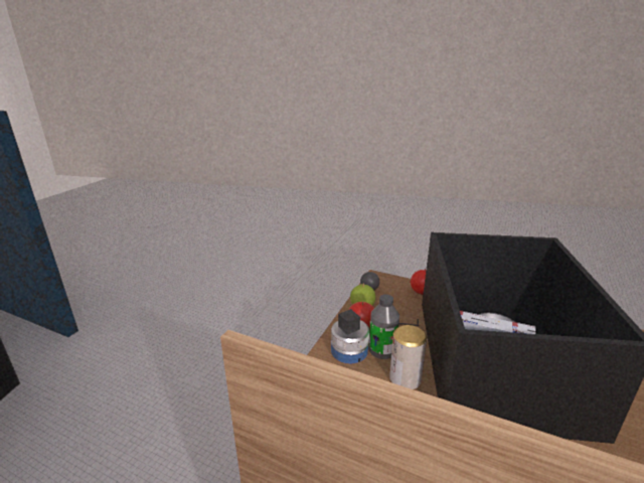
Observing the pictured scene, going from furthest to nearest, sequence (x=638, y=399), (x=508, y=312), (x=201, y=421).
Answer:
1. (x=201, y=421)
2. (x=508, y=312)
3. (x=638, y=399)

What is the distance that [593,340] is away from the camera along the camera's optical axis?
653 mm

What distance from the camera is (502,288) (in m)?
1.059

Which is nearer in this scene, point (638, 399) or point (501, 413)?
point (501, 413)

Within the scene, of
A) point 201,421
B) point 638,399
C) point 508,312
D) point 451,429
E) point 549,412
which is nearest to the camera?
point 451,429

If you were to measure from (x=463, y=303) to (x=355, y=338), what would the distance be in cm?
36.8

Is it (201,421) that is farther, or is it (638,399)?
(201,421)

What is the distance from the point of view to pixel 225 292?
9.098 feet

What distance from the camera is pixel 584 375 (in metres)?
0.678

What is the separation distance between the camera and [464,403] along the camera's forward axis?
0.734 metres

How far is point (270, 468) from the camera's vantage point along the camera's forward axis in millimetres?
721

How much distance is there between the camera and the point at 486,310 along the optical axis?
109.3 cm

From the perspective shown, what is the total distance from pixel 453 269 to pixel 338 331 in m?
0.356

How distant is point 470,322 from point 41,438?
187.0 centimetres

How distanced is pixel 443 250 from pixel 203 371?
5.084 ft

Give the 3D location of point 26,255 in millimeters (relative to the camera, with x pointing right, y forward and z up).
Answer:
(-1565, 2171, -72)

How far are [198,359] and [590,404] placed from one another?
6.197 ft

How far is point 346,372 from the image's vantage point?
56.3cm

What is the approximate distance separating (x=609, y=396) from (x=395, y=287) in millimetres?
594

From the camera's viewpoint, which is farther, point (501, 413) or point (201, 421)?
point (201, 421)

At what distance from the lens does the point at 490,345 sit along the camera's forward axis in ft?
2.211

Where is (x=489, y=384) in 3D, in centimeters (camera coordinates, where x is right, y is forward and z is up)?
(29.0, 71.0, -24.8)

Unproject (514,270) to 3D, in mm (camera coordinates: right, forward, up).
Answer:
(486, 1033, -72)
